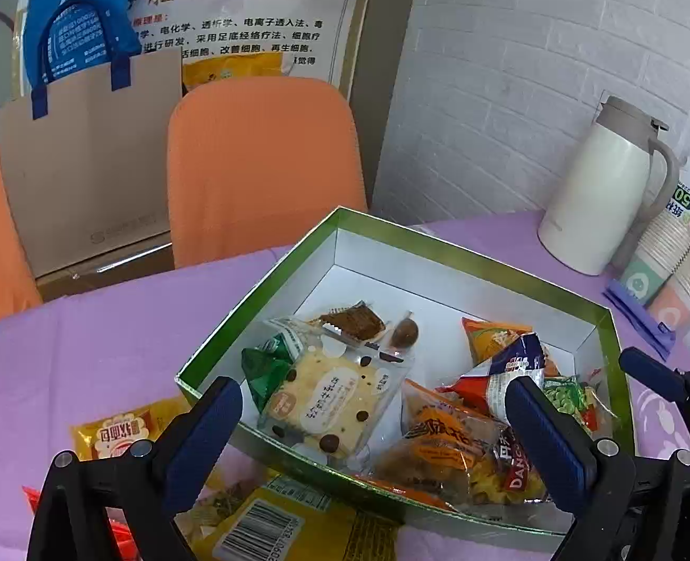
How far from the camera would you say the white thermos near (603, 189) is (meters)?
Somewhere near 0.309 meters.
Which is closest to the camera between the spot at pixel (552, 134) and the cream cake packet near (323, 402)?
The cream cake packet near (323, 402), by the look of it.
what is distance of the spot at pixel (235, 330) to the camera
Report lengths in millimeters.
Roughly 195 millimeters.
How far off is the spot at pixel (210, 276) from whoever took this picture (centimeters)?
Around 30.2 centimeters.
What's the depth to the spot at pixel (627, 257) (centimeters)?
Its depth is about 35.1 centimeters.
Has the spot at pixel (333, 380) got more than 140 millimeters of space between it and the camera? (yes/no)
yes
